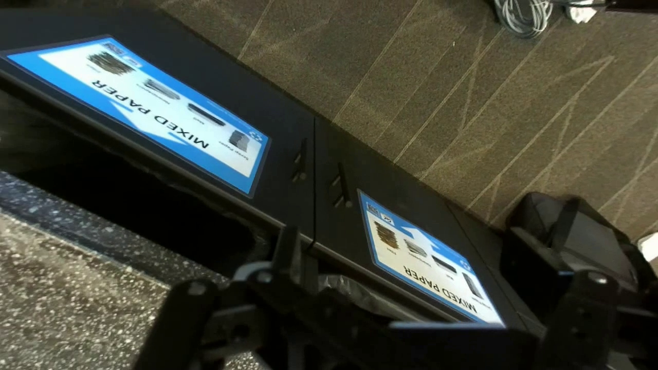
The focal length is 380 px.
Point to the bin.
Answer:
(139, 200)

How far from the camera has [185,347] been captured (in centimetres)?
8.5

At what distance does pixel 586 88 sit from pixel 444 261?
800 millimetres

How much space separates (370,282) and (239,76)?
0.552 meters

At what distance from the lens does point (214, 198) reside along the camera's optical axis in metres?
0.433

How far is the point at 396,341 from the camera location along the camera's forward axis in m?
0.079

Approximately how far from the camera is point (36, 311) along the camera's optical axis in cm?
27.1

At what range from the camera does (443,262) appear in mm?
672

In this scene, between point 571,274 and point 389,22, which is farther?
point 389,22

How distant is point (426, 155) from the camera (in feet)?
3.802

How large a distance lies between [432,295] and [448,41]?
752 mm

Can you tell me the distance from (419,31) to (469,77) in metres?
0.198

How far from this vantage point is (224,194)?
43.2cm

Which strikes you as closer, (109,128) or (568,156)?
(109,128)

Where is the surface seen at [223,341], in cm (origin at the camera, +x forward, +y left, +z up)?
(11.1, 3.1, -4.5)

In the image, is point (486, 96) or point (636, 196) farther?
point (636, 196)

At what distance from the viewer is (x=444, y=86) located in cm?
107.5

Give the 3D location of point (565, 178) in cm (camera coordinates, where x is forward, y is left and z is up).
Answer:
(121.6, -75.7, 2.8)
